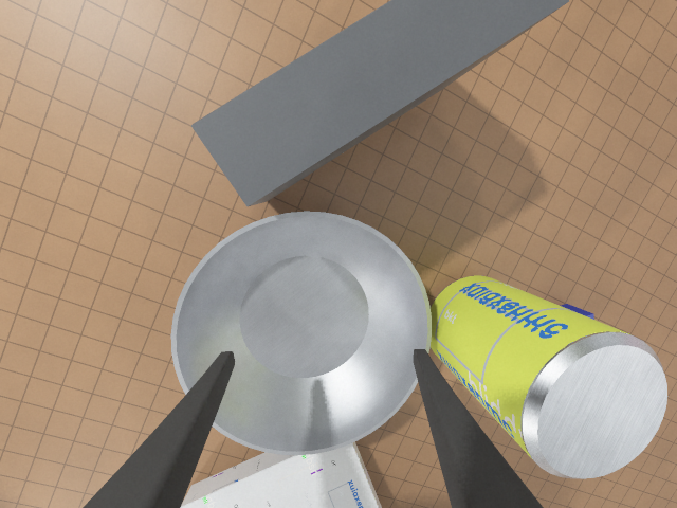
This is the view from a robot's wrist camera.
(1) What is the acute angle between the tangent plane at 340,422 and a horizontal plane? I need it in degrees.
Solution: 55
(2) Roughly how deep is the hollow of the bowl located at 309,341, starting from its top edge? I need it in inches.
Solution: 1.4
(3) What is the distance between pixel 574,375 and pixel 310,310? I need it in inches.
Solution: 5.9
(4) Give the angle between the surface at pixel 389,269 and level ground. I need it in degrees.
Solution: 52
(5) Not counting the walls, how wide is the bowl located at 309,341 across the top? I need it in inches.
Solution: 5.8
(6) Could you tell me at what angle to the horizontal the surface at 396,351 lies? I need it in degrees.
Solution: 50
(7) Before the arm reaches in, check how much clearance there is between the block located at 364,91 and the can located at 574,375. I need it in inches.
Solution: 4.7
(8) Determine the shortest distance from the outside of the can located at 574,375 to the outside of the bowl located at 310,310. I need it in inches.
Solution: 0.5
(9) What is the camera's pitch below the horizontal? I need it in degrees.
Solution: 76
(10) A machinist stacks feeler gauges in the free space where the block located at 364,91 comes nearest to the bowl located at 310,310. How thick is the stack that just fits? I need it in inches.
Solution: 0.3
